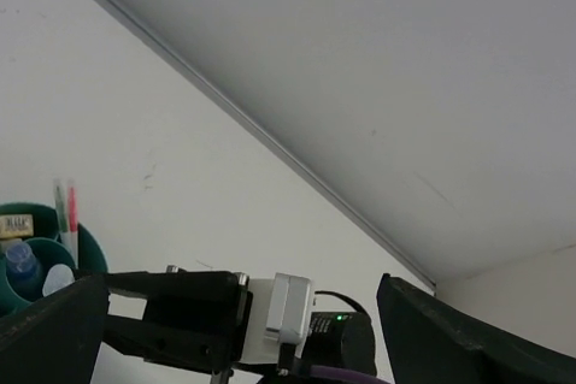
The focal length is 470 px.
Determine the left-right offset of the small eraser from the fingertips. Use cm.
23.3 centimeters to the left

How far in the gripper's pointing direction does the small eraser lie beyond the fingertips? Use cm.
21.2 centimeters

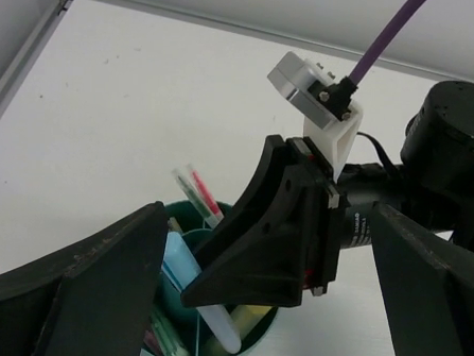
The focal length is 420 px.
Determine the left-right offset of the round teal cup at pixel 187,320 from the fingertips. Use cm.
7.7 centimeters to the left

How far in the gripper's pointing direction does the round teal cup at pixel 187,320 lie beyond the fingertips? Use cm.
4.1 centimeters

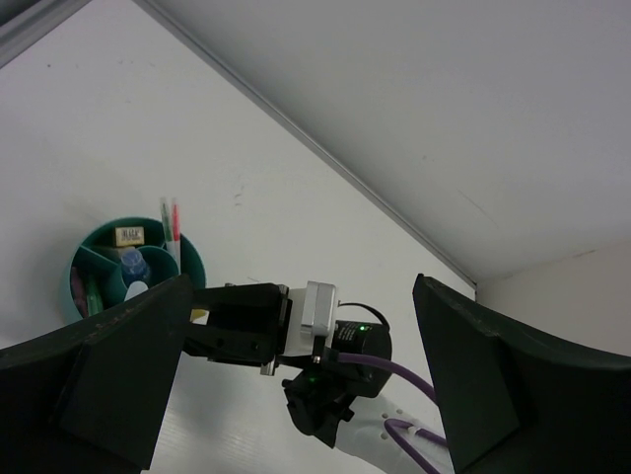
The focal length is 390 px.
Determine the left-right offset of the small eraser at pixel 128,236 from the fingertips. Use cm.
21.5 centimeters to the left

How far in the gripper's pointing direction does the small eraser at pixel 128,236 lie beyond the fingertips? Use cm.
21.2 centimeters

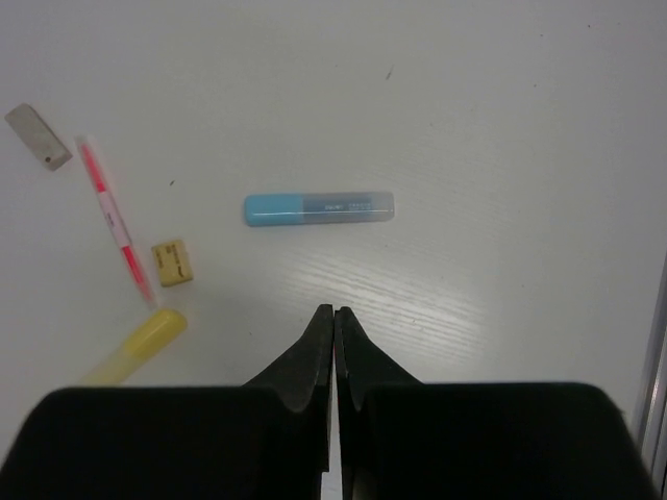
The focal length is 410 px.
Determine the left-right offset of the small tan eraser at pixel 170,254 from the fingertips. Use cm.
12.6 centimeters to the left

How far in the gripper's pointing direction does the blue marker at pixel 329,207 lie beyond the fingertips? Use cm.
15.8 centimeters

